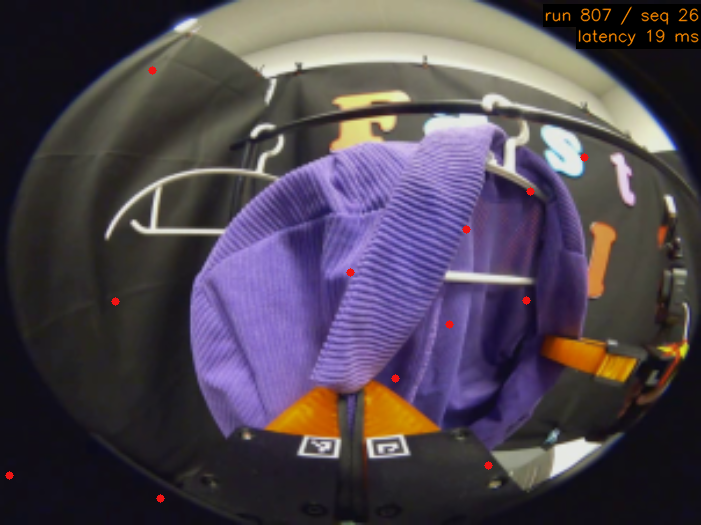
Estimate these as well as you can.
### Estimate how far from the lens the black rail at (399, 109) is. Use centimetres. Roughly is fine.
18 cm

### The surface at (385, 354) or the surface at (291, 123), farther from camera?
the surface at (291, 123)

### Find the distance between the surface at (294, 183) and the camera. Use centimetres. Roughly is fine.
11 cm

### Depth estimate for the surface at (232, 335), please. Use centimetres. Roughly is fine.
11 cm

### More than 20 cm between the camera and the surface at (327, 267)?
no

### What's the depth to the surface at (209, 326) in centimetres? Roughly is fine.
10 cm

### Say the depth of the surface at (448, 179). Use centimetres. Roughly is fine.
9 cm

